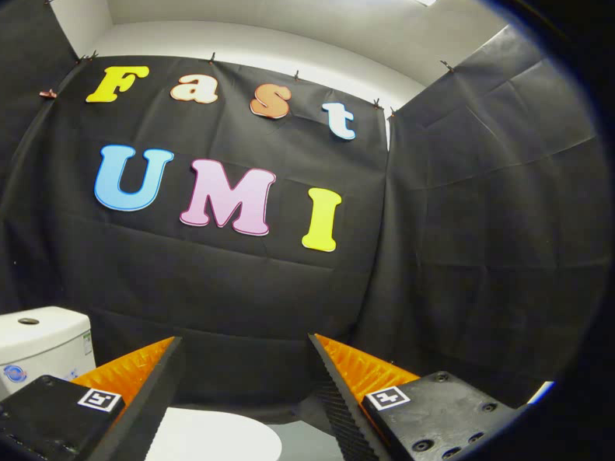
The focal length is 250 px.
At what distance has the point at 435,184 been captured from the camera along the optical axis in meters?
1.032

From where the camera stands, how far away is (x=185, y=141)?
916mm

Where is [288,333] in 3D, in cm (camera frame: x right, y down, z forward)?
(-5.9, 48.5, 97.7)

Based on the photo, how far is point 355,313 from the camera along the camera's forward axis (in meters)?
1.146

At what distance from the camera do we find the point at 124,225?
2.459 feet

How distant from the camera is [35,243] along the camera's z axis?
552 mm

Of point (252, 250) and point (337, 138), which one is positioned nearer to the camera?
point (252, 250)

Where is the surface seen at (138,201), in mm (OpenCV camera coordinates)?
(-620, -128, 788)

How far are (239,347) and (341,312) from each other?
48.5cm

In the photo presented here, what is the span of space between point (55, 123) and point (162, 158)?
651mm

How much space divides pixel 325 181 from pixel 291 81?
71.4 cm

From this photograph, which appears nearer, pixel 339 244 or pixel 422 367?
pixel 422 367

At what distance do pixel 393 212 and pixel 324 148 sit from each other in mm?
496

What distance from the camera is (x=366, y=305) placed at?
3.776 feet

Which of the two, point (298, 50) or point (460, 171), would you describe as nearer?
point (460, 171)

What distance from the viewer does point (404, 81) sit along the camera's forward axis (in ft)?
5.684

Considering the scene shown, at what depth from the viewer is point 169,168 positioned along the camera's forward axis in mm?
868
